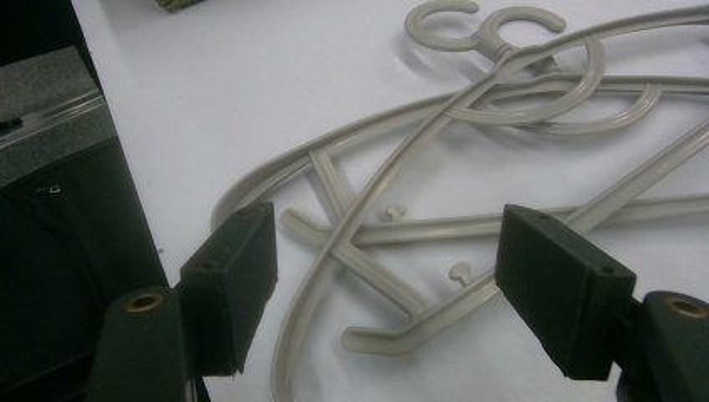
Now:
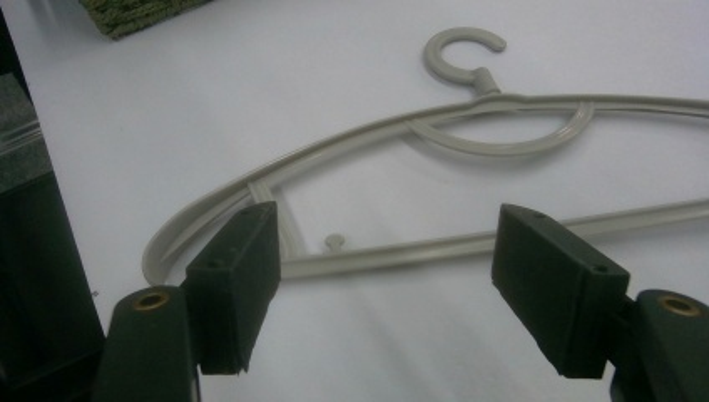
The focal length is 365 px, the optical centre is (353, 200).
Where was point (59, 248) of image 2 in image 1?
[117, 212]
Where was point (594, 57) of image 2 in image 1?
[659, 39]
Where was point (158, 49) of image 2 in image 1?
[212, 22]
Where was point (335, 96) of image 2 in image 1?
[389, 72]
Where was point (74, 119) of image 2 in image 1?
[135, 87]
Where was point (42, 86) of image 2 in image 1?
[105, 55]
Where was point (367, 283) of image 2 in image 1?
[424, 254]
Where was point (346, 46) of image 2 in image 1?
[400, 22]
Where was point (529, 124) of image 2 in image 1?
[588, 105]
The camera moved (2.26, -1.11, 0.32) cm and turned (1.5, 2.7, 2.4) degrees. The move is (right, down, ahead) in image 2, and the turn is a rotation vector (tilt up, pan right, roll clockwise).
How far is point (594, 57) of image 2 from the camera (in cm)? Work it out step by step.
Same point in image 1: (659, 39)
Lens distortion: small
Without the rotation = (659, 39) rotated by (-1.5, -2.7, -2.4) degrees = (621, 44)
Shift in x = 621 - 594 = 27 px
Pixels from centre = 621 - 353 = 268 px
Depth = (focal length * move right - pixels from centre * move ahead) / shift = (365 * 2.26 - 268 * 0.32) / 27 = (824.9 - 85.76) / 27 = 739.14 / 27 = 27.4 cm
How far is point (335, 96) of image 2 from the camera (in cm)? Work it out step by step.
Same point in image 1: (389, 72)
Lens distortion: small
Without the rotation = (389, 72) rotated by (-1.5, -2.7, -2.4) degrees = (366, 82)
Shift in x = 366 - 335 = 31 px
Pixels from centre = 366 - 353 = 13 px
Depth = (focal length * move right - pixels from centre * move ahead) / shift = (365 * 2.26 - 13 * 0.32) / 31 = (824.9 - 4.16) / 31 = 820.74 / 31 = 26.5 cm
